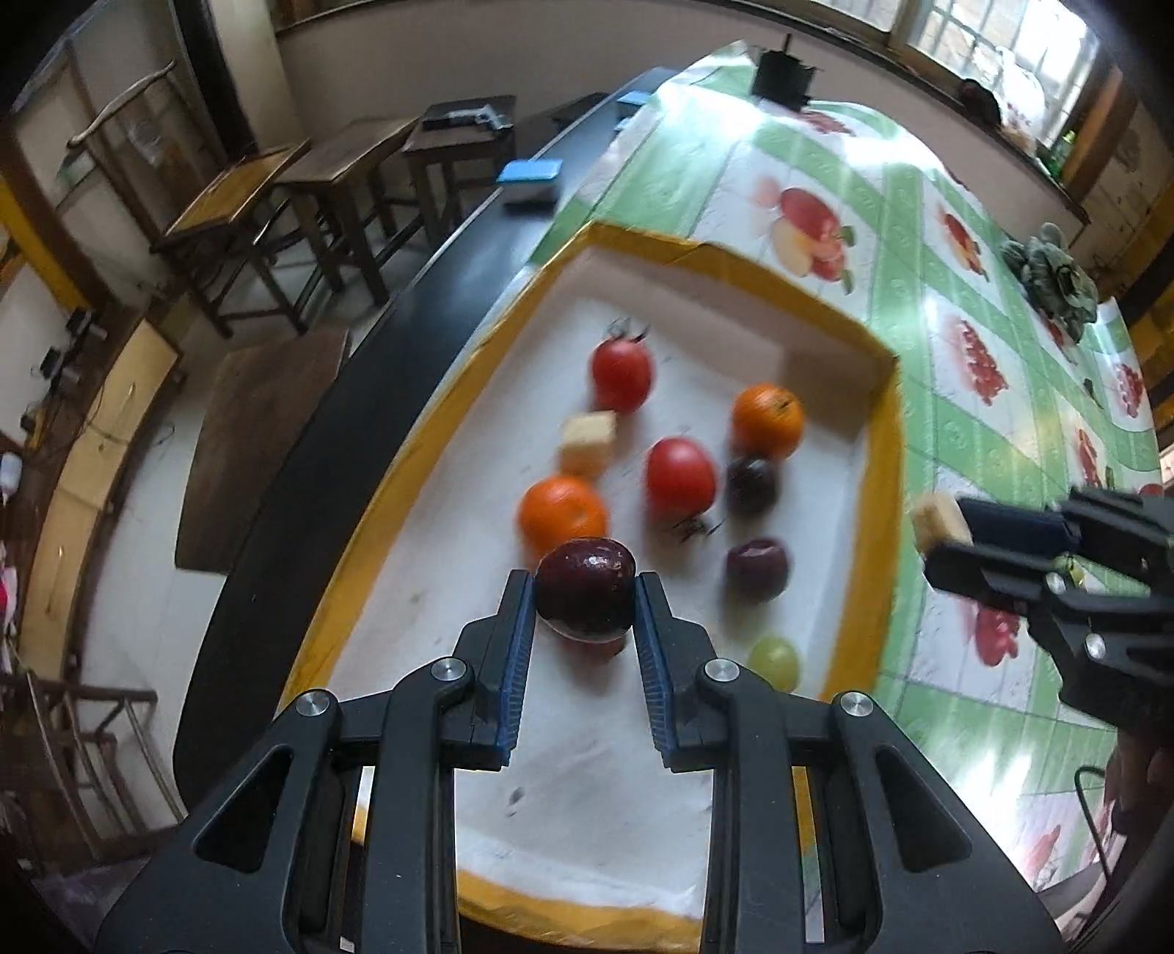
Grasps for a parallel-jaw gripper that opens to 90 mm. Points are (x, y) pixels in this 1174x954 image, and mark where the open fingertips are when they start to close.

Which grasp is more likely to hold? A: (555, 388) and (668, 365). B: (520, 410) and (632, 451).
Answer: A

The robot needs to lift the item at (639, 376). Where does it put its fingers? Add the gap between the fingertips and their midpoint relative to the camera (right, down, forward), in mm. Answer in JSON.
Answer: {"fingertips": [[564, 369], [671, 404]], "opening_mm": 52, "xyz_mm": [17, -43, 205]}

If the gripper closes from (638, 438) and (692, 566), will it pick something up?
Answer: Yes

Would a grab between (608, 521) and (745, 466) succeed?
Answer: No

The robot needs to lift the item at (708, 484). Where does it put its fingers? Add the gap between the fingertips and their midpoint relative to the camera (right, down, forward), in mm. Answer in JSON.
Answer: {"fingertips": [[646, 437], [710, 558]], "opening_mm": 61, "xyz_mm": [42, 7, 193]}

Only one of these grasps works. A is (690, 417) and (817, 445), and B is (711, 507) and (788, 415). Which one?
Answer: A

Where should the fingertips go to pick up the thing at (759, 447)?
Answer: [[698, 420], [806, 473]]

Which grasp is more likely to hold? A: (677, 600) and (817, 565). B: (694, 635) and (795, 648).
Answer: A

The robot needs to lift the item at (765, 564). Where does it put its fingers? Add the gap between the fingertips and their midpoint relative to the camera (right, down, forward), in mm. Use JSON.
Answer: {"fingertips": [[729, 524], [773, 625]], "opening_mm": 48, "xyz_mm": [73, 41, 183]}

